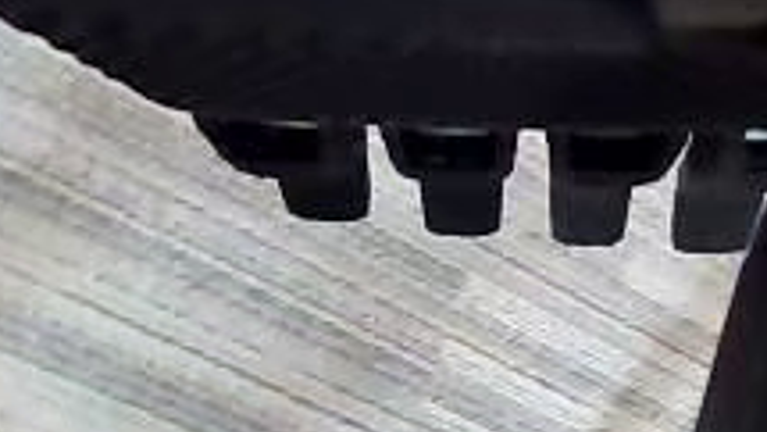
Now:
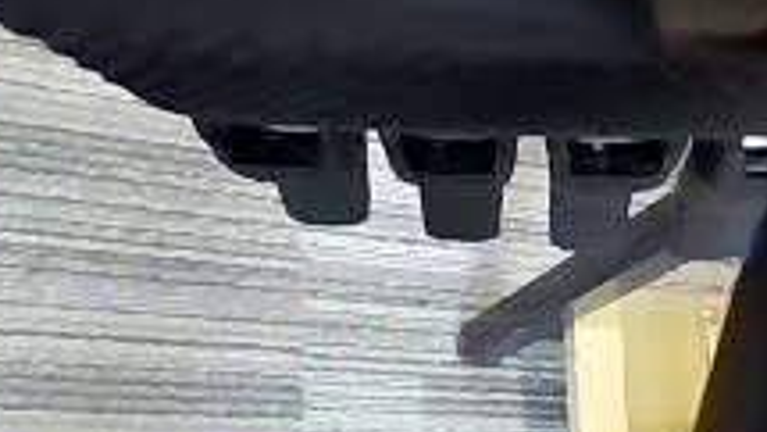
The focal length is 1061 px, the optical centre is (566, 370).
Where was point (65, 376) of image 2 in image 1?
[180, 388]
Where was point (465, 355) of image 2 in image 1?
out of view
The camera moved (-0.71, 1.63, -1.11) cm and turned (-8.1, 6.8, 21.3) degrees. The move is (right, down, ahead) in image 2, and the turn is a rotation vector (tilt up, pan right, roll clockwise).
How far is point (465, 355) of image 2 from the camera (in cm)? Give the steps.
Match in image 1: out of view, so can't triangulate
Depth by eye ≈ 64.6 cm
